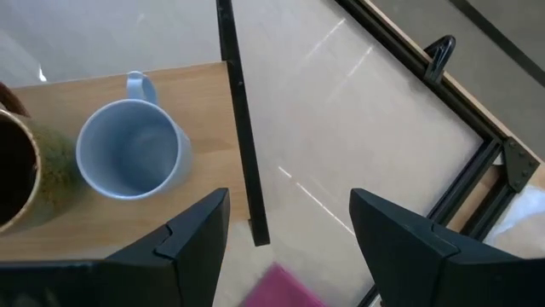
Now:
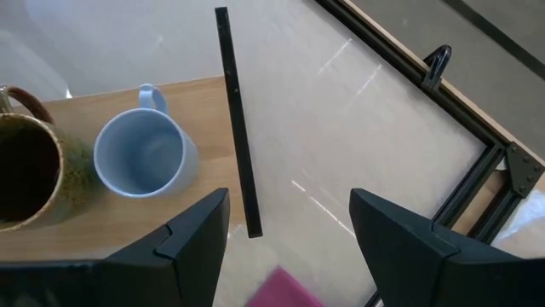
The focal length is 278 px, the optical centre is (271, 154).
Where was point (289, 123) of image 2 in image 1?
[287, 114]
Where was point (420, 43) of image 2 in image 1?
[410, 30]
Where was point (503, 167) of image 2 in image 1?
[500, 162]
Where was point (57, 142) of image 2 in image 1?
[33, 139]
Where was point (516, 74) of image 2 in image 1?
[501, 64]
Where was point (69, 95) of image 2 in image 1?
[44, 80]
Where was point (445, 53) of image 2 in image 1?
[449, 44]
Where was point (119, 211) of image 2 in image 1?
[106, 210]
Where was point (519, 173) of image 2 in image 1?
[514, 168]
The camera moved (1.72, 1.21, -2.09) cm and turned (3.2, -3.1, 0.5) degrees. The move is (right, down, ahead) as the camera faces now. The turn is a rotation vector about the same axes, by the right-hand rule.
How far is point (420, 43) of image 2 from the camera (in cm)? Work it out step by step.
Same point in image 1: (410, 30)
Lens distortion: small
Without the rotation = (410, 30) rotated by (-3.2, 3.1, -0.5) degrees = (425, 44)
Disparity in x = 425 - 420 = 5 px, too small to triangulate
Estimated depth ≈ 152.8 cm
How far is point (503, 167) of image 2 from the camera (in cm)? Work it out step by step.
Same point in image 1: (500, 162)
Lens distortion: small
Without the rotation = (500, 162) rotated by (-3.2, 3.1, -0.5) degrees = (527, 176)
Disparity in x = 527 - 503 = 24 px
Pixels from centre = 527 - 271 = 256 px
Depth = (focal length × move right - pixels from centre × move ahead) / disparity = (278 × 1.72 - 256 × (-2.09)) / 24 = (478.16 - (-535.04)) / 24 = 1013.2 / 24 = 42.2 cm
